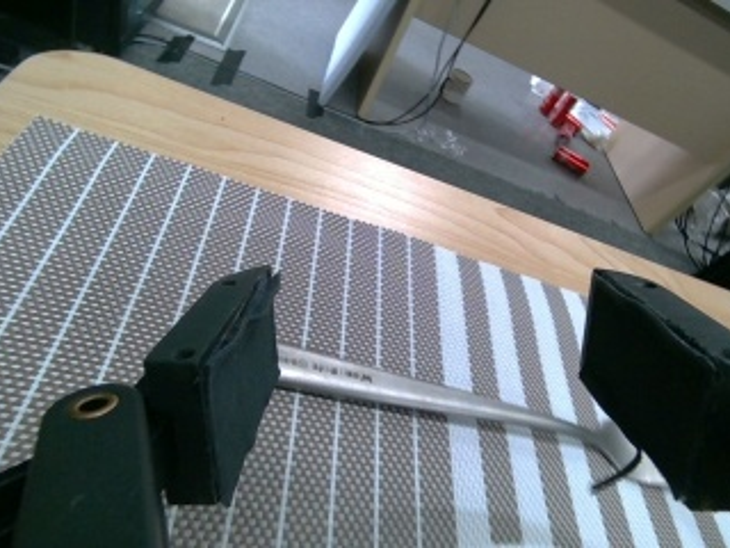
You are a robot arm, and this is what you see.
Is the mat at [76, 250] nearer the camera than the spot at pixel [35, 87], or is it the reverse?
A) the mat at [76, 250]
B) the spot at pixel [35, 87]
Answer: A
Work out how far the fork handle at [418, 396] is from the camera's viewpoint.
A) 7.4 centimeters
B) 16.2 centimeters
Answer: B
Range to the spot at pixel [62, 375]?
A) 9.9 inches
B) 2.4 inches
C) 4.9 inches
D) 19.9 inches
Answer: C
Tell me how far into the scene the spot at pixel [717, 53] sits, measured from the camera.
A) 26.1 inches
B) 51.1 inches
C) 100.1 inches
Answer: B
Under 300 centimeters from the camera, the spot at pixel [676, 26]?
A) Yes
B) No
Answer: A
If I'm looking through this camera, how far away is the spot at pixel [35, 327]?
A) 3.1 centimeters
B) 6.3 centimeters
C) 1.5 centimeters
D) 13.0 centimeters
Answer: D
